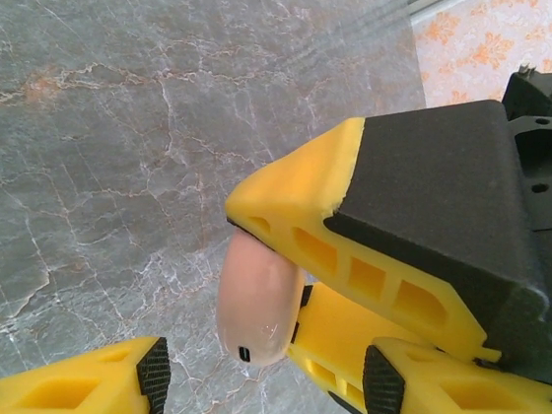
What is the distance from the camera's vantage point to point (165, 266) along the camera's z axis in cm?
18.1

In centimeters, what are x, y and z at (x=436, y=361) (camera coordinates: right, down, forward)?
(3.1, 3.0, 7.5)

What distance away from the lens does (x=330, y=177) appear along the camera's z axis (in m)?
0.083

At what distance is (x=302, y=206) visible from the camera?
8.1cm

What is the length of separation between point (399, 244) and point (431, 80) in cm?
68.5

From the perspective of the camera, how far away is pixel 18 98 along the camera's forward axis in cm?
14.2

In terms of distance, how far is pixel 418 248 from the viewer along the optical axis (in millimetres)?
67

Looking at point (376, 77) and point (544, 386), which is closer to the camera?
point (544, 386)

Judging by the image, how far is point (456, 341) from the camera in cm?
7.3

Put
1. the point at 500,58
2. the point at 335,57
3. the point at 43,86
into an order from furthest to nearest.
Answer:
the point at 500,58 → the point at 335,57 → the point at 43,86

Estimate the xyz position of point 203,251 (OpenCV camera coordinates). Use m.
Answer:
(-0.038, 0.023, 0.201)

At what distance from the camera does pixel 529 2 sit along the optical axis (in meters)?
0.588

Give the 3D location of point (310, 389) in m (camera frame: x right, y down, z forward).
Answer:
(0.022, 0.119, 0.251)

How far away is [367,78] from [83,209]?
1.180ft

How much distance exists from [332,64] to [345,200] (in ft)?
1.054

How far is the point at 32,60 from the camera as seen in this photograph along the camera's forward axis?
149 mm

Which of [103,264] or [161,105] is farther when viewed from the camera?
[161,105]

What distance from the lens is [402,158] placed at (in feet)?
0.277

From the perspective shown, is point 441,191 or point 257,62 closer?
point 441,191

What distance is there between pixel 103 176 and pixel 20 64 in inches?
2.04

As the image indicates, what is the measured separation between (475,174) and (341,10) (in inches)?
15.22

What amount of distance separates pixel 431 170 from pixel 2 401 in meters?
0.087

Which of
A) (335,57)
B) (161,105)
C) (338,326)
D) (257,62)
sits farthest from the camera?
(335,57)
